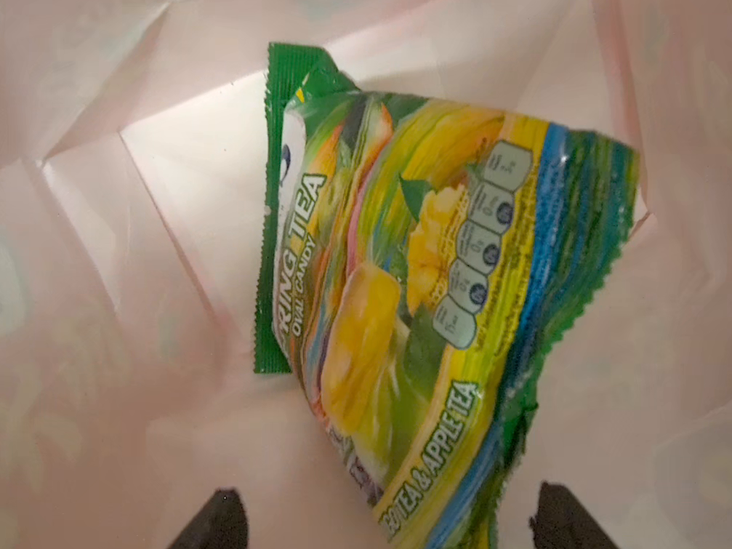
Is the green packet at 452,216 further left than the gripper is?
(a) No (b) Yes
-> a
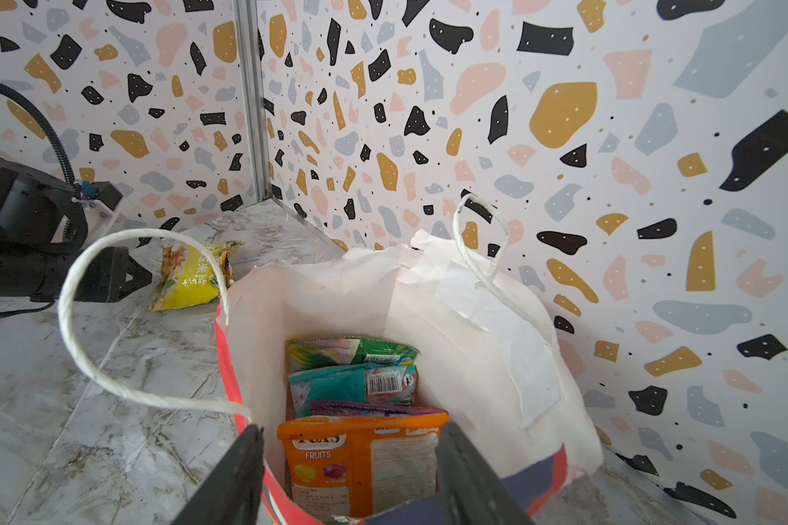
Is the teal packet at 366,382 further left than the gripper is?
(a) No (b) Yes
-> a
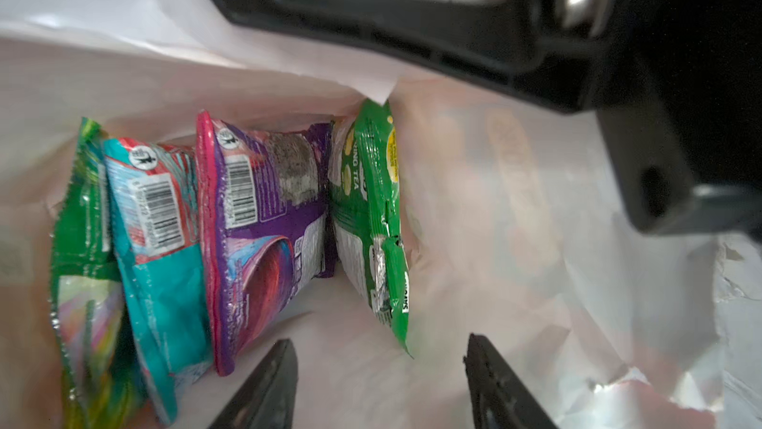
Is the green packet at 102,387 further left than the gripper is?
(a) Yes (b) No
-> a
